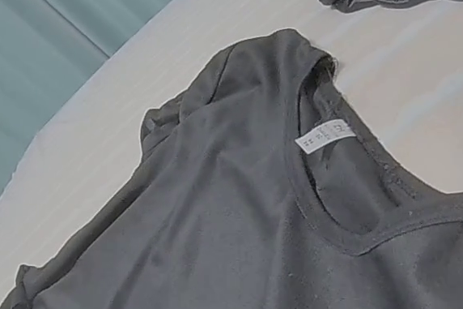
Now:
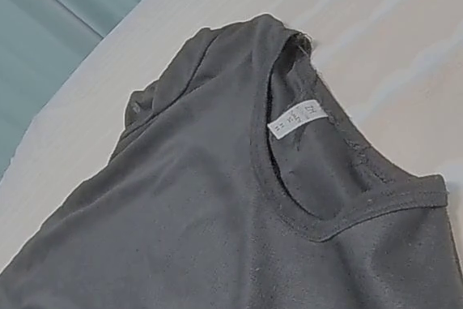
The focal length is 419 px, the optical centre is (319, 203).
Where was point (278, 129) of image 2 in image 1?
[306, 145]
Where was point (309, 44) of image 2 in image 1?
[334, 65]
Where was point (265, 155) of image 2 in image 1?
[299, 170]
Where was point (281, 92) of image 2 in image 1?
[307, 110]
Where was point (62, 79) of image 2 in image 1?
[66, 95]
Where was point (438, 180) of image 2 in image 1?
out of view
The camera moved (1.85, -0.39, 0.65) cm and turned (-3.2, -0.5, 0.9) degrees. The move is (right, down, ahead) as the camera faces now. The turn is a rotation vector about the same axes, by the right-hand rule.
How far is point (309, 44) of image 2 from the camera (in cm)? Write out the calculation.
In image 1: (334, 65)
Lens distortion: too large to triangulate
Depth by eye ≈ 29.1 cm
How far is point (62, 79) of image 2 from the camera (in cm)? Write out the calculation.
In image 1: (66, 95)
Lens distortion: too large to triangulate
Depth by eye ≈ 162.3 cm
